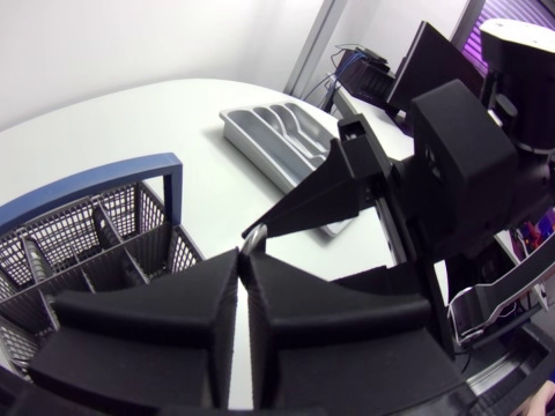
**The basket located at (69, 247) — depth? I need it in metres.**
0.24m

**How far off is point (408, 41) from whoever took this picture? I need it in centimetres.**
153cm

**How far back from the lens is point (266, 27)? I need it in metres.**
0.85m

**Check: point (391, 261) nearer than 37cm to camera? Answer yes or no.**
no

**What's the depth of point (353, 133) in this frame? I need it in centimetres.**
17cm

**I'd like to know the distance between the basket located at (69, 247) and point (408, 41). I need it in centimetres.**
224cm

